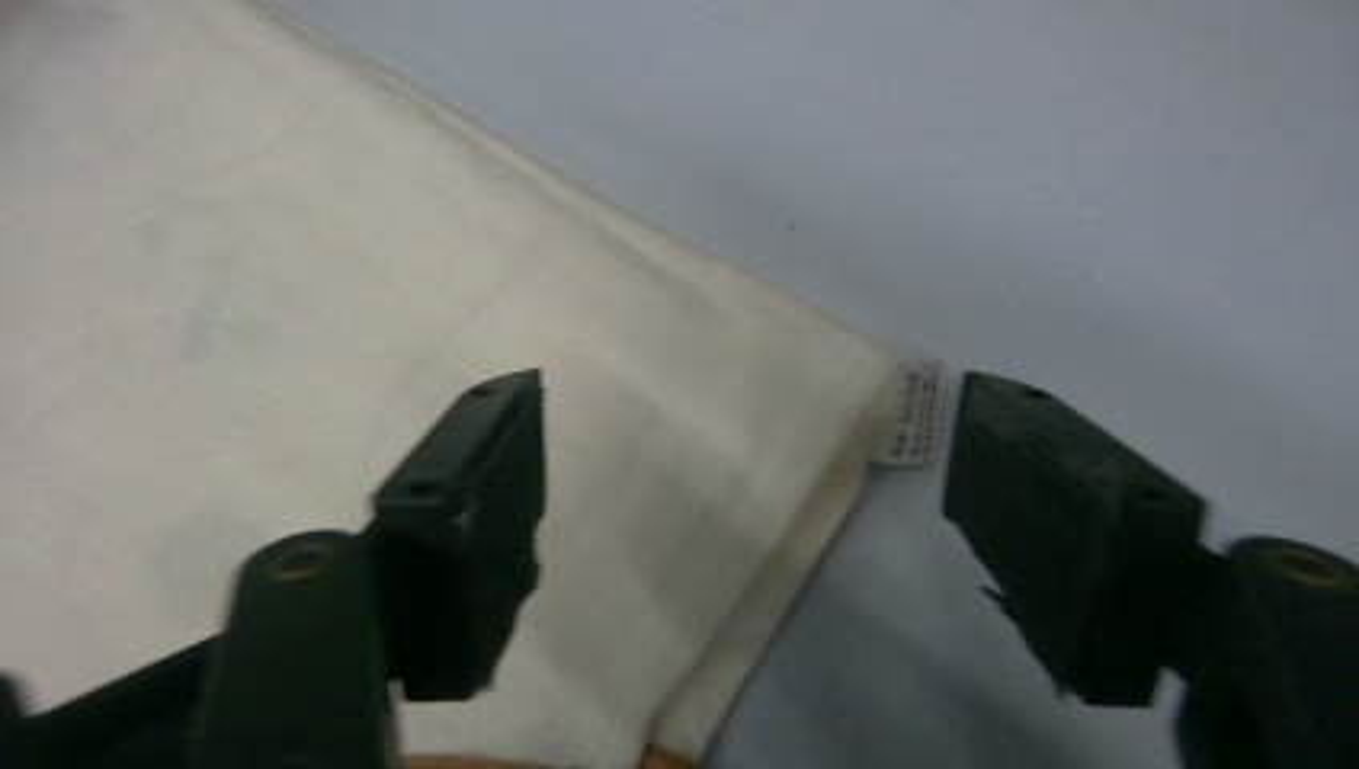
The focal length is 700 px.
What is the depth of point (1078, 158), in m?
0.147
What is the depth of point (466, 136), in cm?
16.5
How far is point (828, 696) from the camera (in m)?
0.113
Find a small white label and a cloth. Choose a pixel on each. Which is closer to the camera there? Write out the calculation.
Small white label: pixel (908, 443), depth ~ 12.6 cm
Cloth: pixel (296, 257), depth ~ 15.6 cm
Comparison: 12.6 < 15.6
Closer to the camera: small white label
